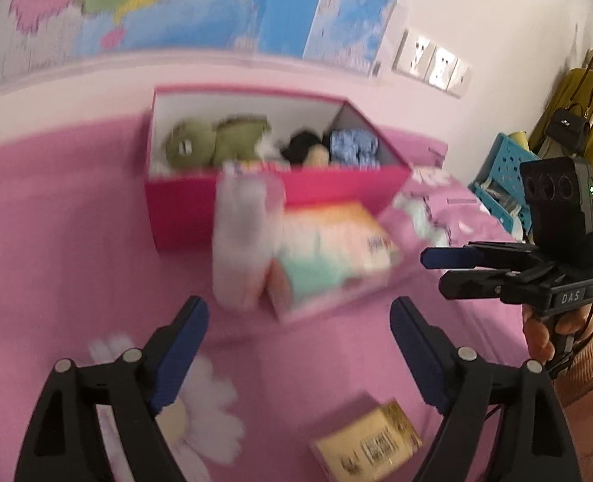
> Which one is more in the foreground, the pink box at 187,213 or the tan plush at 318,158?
pink box
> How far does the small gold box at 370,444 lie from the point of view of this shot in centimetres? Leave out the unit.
14.1
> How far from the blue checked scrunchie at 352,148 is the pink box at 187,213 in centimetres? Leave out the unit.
21.2
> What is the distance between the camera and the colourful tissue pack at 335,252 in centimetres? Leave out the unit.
21.4
